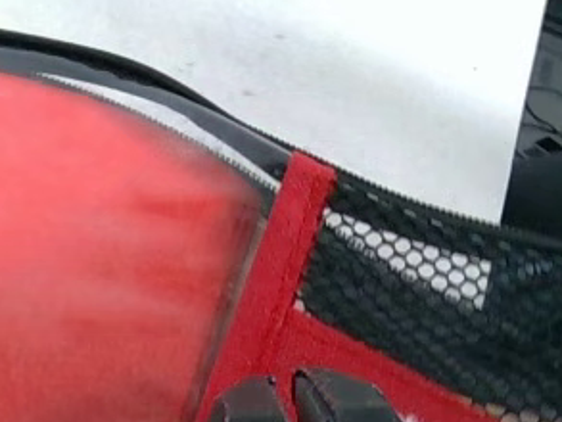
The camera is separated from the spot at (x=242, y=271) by 6in.
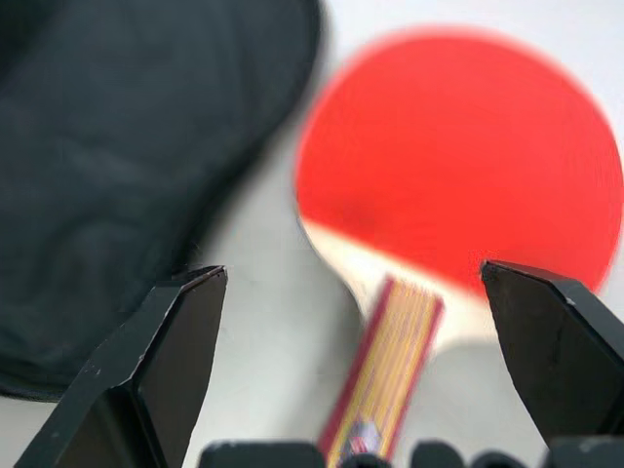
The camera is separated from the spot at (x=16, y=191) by 7in.
